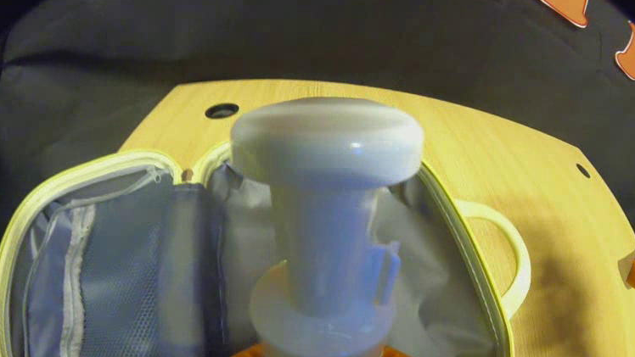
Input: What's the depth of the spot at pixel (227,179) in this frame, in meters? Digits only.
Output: 0.263
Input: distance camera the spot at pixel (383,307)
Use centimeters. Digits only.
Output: 7.9
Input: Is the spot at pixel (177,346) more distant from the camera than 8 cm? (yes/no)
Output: yes
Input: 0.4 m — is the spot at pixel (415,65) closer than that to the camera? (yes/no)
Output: no
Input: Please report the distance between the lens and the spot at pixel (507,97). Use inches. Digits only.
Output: 19.7
